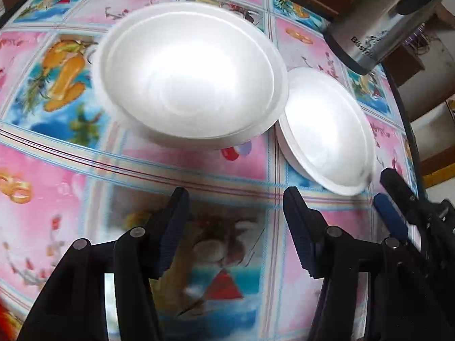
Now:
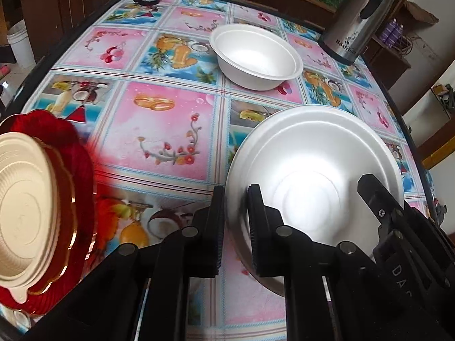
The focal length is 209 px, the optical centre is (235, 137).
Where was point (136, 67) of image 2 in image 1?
[7, 111]
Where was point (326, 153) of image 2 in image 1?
out of view
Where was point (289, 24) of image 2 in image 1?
[283, 2]
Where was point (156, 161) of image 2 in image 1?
[23, 281]
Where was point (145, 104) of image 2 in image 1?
[5, 188]
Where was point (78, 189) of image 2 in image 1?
out of view
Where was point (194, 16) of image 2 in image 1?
out of view
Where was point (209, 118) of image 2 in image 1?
[75, 226]
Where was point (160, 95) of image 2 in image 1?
[20, 172]
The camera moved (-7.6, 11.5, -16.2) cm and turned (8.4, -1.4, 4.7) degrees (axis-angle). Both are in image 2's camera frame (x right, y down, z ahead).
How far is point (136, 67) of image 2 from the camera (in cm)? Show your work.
Same point in image 1: (7, 111)
Lens distortion: too large to triangulate
Depth: about 27.8 cm
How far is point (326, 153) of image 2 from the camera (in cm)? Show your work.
Same point in image 1: out of view, so can't triangulate
Depth: about 16.1 cm
